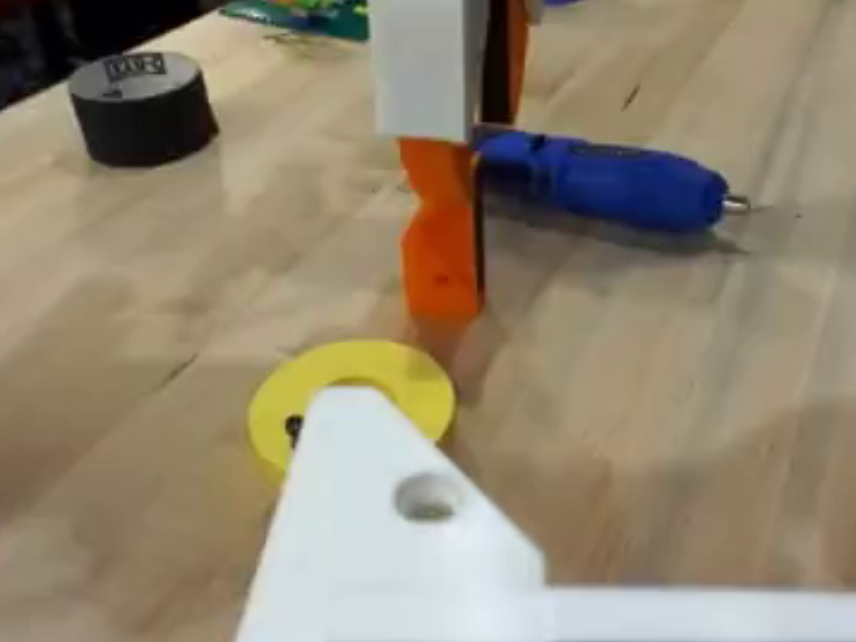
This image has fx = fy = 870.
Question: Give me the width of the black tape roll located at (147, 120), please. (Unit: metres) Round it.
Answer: 0.08 metres

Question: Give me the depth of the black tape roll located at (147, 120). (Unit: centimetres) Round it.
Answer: 58 centimetres

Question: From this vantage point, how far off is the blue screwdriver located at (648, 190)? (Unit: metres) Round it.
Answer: 0.51 metres

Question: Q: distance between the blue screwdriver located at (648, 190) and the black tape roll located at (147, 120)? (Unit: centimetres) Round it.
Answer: 33 centimetres

